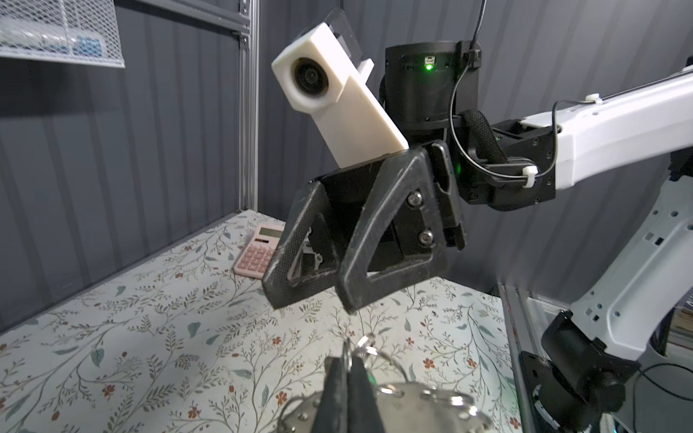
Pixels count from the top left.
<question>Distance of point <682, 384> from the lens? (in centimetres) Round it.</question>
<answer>51</answer>
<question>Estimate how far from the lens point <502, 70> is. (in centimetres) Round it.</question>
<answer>56</answer>
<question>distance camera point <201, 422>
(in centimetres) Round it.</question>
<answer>35</answer>
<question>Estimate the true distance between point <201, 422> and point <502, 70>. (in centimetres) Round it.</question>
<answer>73</answer>
